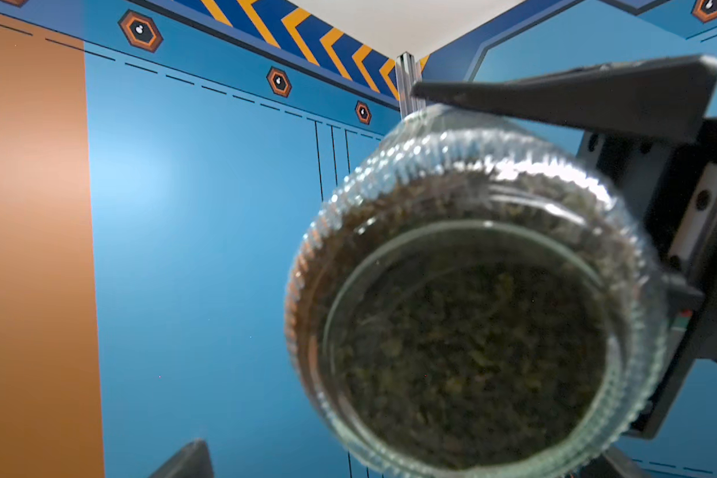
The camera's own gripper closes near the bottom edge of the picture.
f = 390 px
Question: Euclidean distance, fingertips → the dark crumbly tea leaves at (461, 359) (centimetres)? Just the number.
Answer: 3.5

